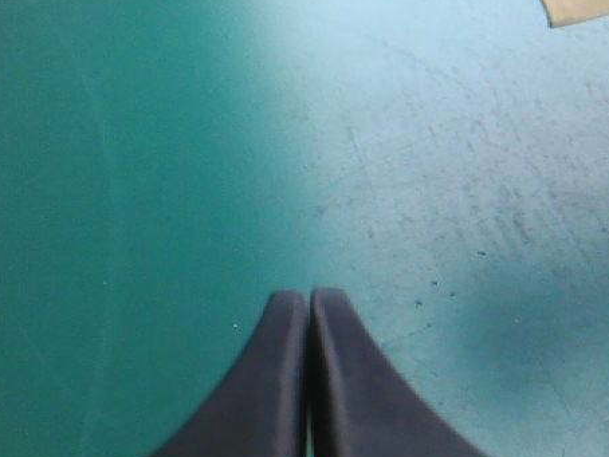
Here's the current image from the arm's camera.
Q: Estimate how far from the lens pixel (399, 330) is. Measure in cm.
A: It's 34.2 centimeters away.
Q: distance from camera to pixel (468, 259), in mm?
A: I'd estimate 362 millimeters.
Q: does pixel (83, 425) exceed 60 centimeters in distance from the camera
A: No.
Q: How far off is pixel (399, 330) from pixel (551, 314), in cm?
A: approx 7.6 centimeters
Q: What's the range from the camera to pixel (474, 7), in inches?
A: The camera is 19.2 inches from pixel (474, 7).
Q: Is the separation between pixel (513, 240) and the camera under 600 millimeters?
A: Yes.
